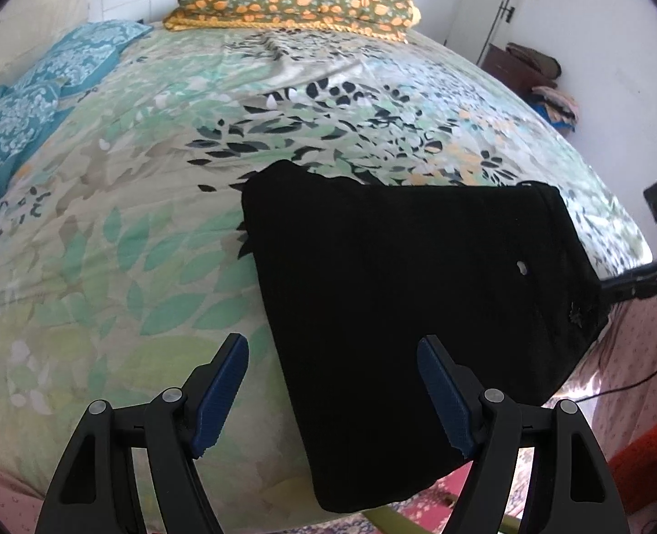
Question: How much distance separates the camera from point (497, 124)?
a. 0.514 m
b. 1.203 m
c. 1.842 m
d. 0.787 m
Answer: a.

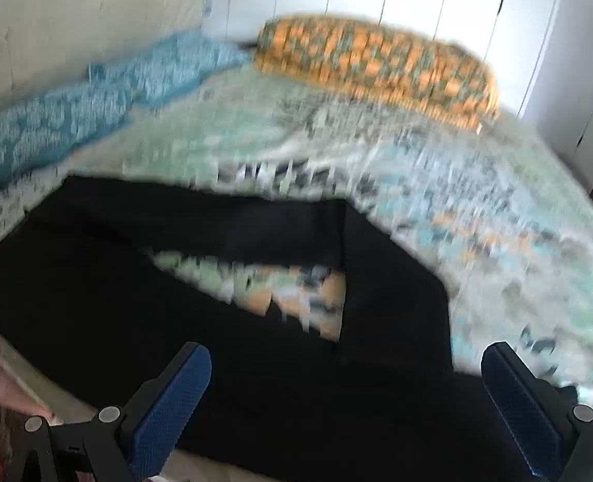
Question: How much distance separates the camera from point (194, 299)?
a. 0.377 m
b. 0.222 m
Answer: a.

